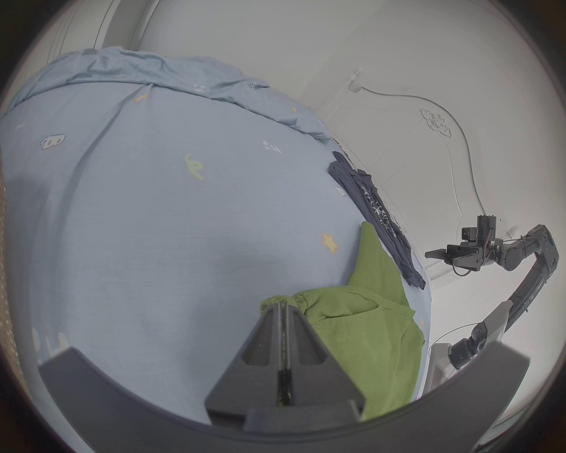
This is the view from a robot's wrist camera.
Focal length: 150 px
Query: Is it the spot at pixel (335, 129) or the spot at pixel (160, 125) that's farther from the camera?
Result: The spot at pixel (335, 129)
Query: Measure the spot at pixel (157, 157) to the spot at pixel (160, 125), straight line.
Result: 3.5 inches
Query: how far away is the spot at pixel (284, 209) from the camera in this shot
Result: 8.9 inches
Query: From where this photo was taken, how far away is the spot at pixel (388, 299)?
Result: 9.3 inches
